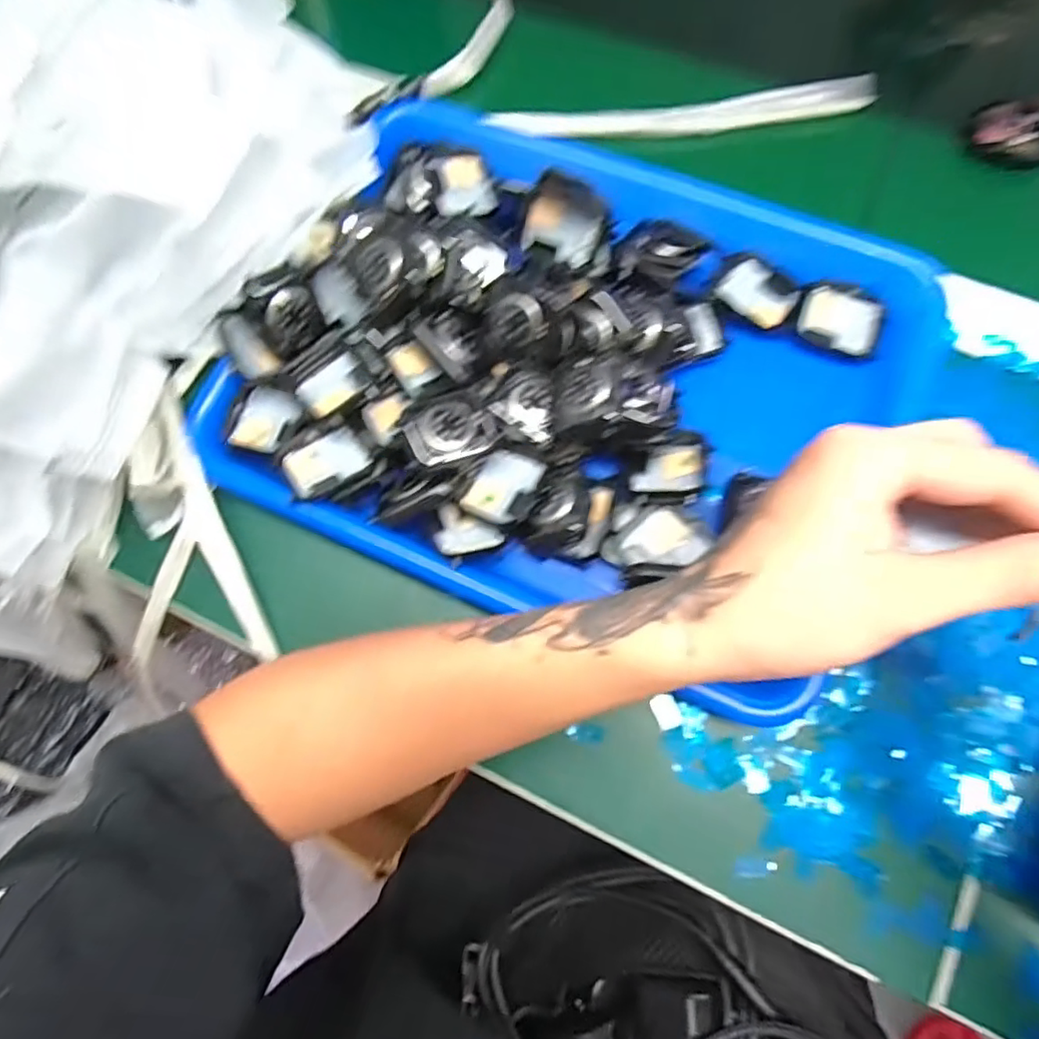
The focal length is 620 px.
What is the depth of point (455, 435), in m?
0.29
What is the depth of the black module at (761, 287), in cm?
33.1
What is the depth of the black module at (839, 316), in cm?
32.5
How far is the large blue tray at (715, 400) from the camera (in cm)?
30.9
